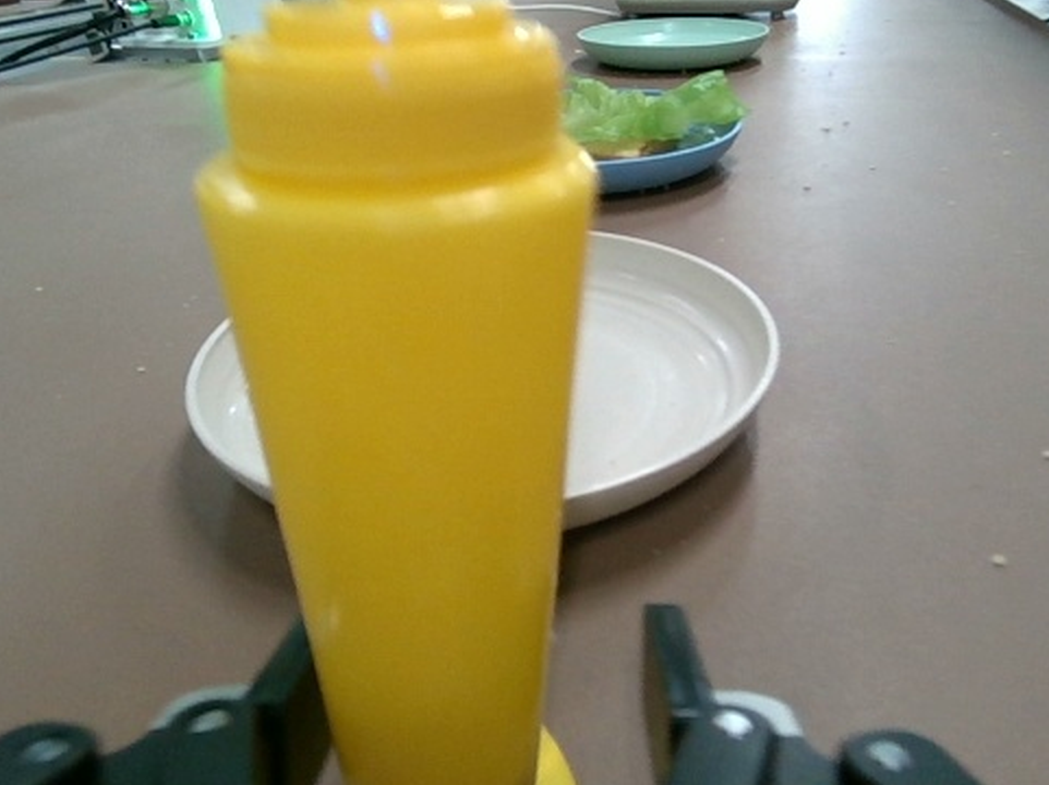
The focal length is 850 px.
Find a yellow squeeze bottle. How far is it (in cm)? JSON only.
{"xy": [398, 201], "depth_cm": 7.2}
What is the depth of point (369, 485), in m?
0.084
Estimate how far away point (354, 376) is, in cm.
7.7
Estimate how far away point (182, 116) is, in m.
0.742
